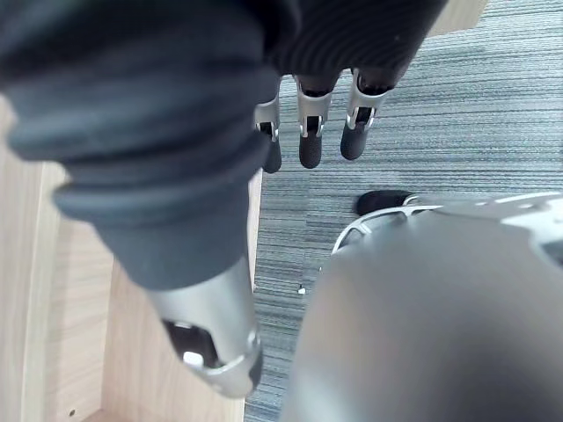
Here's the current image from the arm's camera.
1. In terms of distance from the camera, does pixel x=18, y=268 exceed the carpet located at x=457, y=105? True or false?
false
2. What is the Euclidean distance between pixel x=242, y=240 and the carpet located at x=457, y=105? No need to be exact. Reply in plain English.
Roughly 64 centimeters.
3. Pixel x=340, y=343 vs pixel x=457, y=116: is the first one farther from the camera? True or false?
false
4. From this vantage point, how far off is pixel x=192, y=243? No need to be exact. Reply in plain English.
6 centimeters from the camera.
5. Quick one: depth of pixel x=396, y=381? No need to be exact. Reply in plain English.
8 centimeters or so.
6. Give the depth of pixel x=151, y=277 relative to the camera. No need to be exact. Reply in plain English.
Roughly 6 centimeters.
